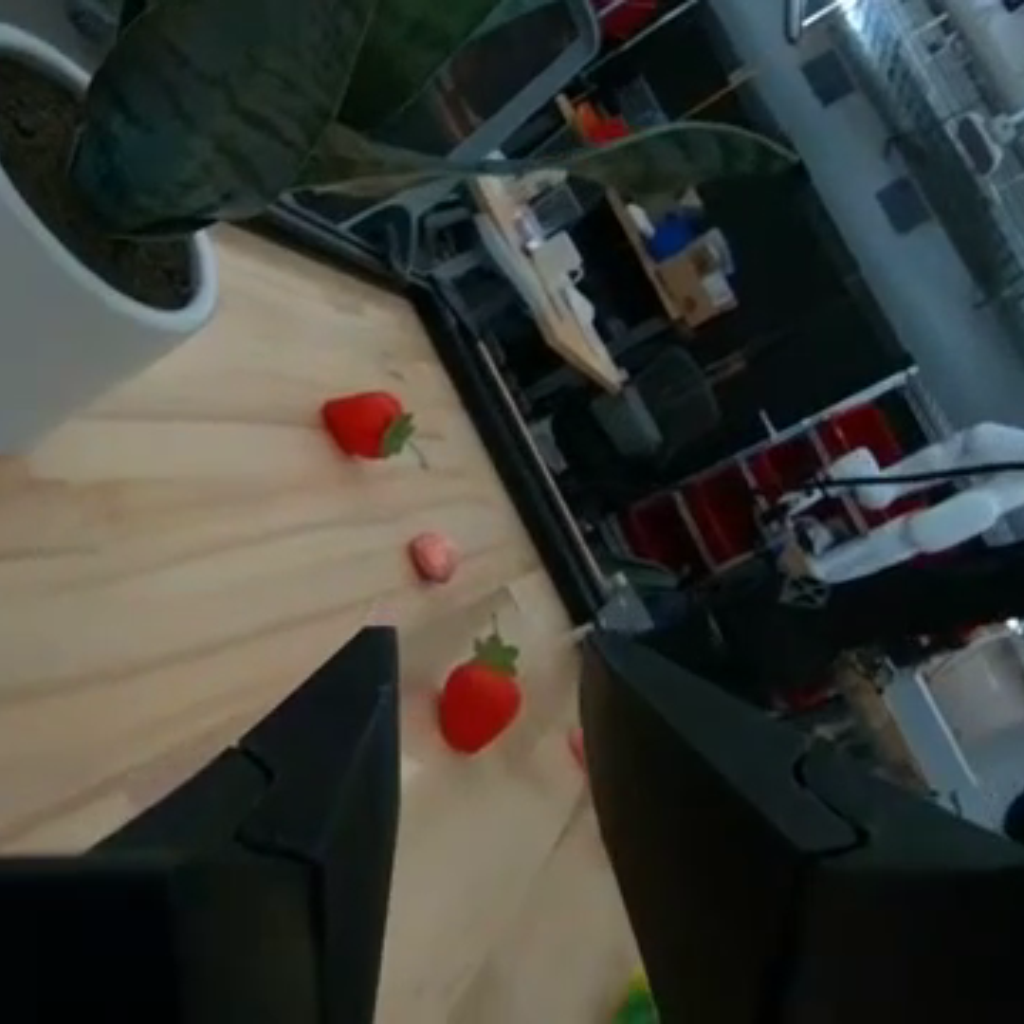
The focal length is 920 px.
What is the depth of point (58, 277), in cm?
22.0
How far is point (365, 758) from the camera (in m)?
0.076
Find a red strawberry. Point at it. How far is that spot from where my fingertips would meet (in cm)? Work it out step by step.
Where the fingertips would meet: at (493, 681), depth: about 11.0 cm
Red strawberry: at (479, 698), depth: about 45.2 cm
Ahead = object depth - fingertip depth = 45.2 - 11.0 = 34.2 cm
Right of the fingertips: about 2.5 cm
Down from the fingertips: about 6.8 cm
Total distance = sqrt(ahead^2 + right^2 + down^2) = sqrt(34.2^2 + 2.5^2 + 6.8^2) = 35.0 cm
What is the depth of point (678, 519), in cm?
400.9
